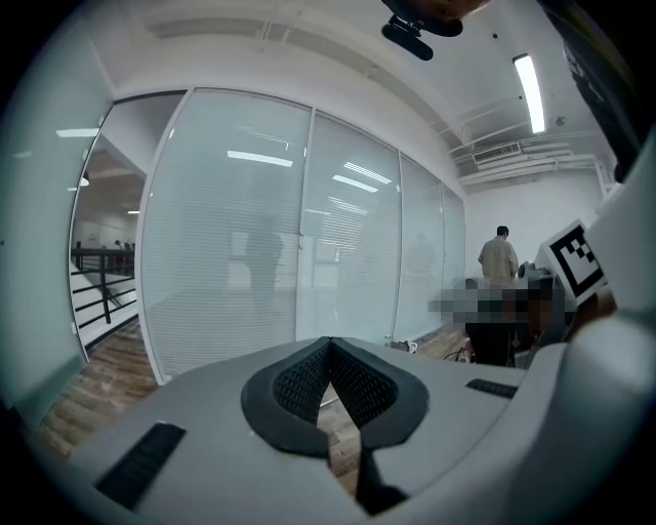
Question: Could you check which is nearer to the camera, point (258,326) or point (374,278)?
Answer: Point (258,326).

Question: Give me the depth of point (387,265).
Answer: 145.9 cm.

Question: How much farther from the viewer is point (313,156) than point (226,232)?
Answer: 23.2 cm.

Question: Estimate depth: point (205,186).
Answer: 76.7 cm.

